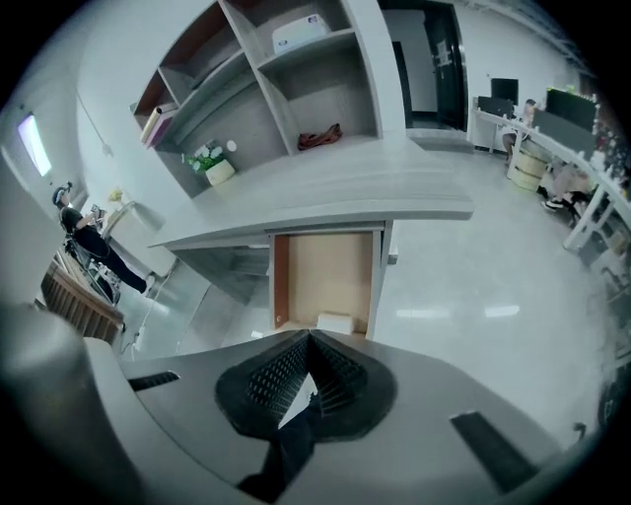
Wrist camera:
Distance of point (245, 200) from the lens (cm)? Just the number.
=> 25.7
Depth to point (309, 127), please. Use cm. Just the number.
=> 39.8
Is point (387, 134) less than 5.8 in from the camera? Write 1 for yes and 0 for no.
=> 0
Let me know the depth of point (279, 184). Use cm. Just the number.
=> 25.1
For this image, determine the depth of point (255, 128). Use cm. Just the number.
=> 42.3
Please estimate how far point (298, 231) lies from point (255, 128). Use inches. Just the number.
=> 19.6
